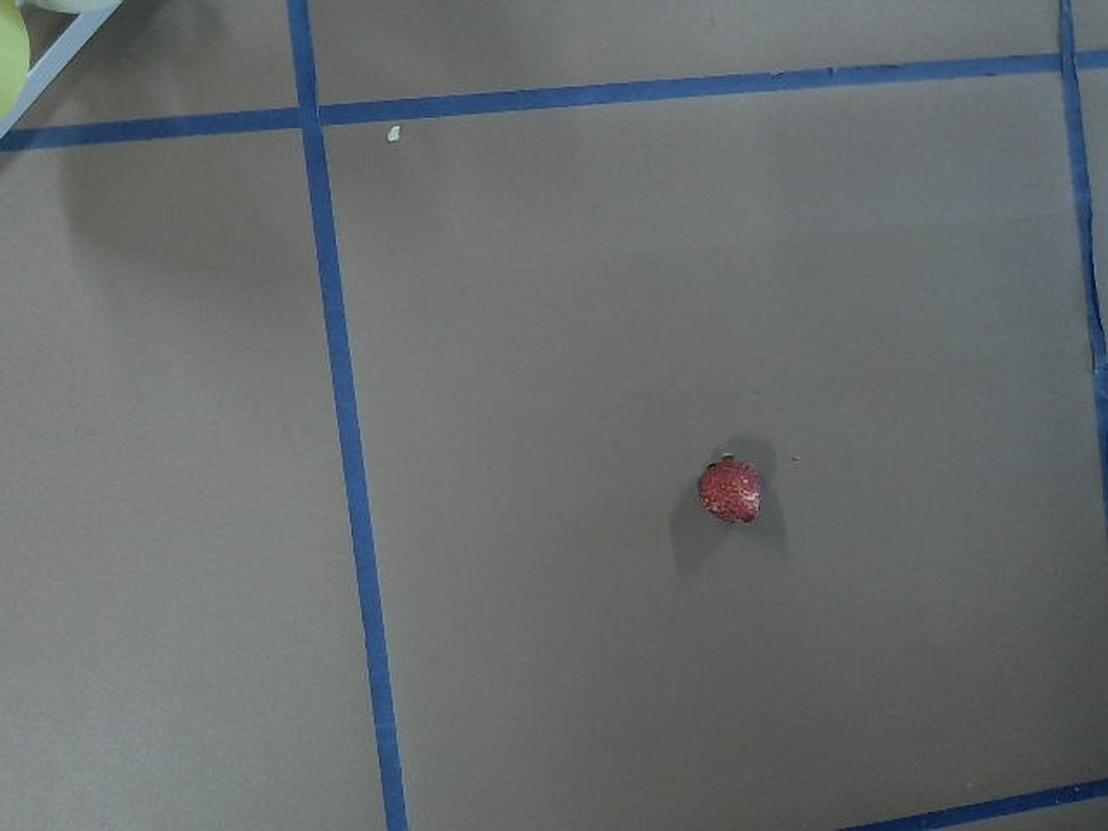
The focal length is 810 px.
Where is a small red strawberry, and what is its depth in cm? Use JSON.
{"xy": [729, 485], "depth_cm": 38.6}
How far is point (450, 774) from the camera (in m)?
0.40
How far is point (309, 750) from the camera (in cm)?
39.3
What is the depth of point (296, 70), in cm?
38.7
